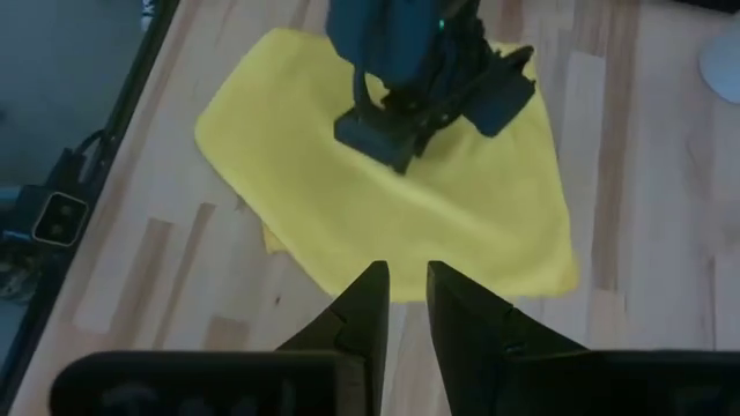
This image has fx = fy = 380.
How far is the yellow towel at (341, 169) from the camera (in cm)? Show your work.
Actual size ≈ 39.6 cm
Opposite edges: (196, 132), (569, 227)
Apparent size = √((569 − 196)² + (227 − 132)²) = 385 px
Depth = focal length × actual size ÷ apparent size = 380 × 39.6 ÷ 385 = 39.1 cm
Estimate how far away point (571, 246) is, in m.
0.383
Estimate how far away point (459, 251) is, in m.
0.373
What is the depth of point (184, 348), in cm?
33.8
